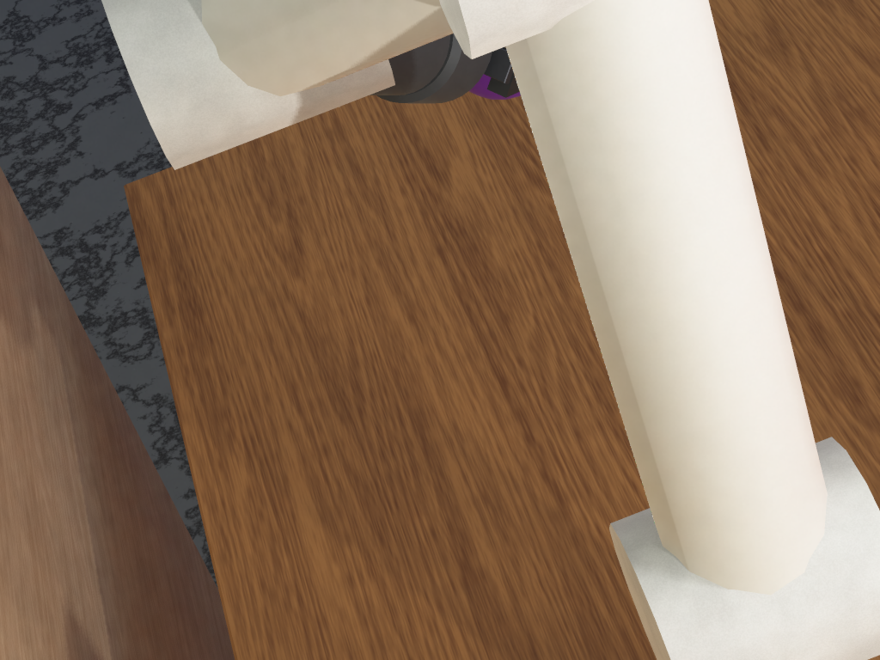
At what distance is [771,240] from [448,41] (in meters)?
0.403

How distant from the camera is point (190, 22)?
929 millimetres

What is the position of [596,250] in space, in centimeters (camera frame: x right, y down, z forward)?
(6.1, -3.1, 82.0)

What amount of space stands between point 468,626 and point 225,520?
20.5cm

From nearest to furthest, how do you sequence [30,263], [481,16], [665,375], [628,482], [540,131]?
1. [481,16]
2. [540,131]
3. [665,375]
4. [628,482]
5. [30,263]

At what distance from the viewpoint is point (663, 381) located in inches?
33.55

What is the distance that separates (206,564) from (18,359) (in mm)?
902

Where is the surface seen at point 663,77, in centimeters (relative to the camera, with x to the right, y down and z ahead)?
(8.1, -9.2, 76.7)

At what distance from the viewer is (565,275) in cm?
145.0

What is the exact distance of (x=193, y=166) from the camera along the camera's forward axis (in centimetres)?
167.5

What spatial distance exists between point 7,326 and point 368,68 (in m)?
0.551

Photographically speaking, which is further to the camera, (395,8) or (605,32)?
(395,8)

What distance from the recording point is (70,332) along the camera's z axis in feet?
5.538

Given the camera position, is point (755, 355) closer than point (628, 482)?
Yes

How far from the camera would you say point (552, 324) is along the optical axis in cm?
141.6

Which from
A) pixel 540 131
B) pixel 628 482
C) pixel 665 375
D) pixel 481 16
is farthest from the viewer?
pixel 628 482

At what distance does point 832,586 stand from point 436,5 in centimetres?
31.8

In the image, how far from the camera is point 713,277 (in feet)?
2.698

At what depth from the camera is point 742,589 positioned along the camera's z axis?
923 mm

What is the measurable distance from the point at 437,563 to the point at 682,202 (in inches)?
20.77

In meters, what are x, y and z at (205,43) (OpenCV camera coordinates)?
(-0.103, -0.126, 0.929)

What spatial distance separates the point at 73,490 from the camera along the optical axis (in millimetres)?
1437
